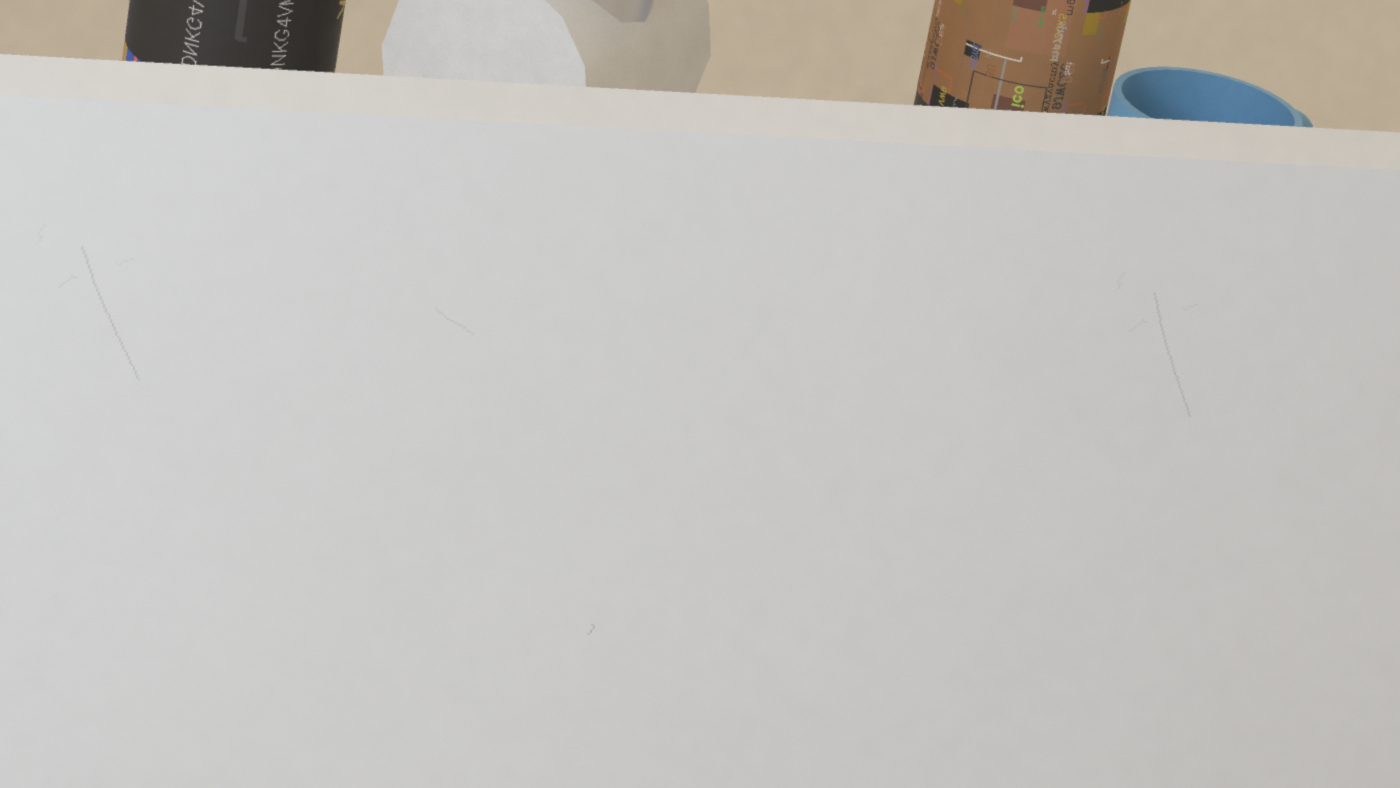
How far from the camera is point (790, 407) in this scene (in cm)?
96.2

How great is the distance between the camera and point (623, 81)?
1613 millimetres

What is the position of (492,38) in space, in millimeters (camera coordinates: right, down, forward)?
(-70, -120, 1602)

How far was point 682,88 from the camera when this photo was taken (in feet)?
5.446

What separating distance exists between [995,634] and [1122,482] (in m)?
0.042

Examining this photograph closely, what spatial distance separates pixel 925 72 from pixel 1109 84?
0.240 feet

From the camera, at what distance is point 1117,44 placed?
1872 mm

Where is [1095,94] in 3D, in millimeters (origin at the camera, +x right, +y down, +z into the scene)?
(156, -118, 1872)

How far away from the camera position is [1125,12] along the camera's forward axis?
1867mm

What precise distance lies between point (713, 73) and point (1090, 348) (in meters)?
3.214

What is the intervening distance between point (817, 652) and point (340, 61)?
3.097 meters

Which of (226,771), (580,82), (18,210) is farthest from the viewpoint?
(580,82)

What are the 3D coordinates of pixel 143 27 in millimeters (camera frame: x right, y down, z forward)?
(-197, -129, 1676)

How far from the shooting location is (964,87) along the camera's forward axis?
1.865m

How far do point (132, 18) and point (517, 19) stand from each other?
16.6cm

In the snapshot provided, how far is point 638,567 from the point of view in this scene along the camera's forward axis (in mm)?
970

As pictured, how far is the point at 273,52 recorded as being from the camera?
5.471 ft

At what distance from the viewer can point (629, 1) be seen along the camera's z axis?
1.611 m

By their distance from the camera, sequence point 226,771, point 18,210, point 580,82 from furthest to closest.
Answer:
1. point 580,82
2. point 226,771
3. point 18,210

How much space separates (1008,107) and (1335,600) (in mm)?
854

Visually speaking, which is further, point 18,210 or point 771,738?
point 771,738

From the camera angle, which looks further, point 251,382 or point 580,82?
point 580,82

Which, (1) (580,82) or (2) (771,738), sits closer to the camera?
(2) (771,738)
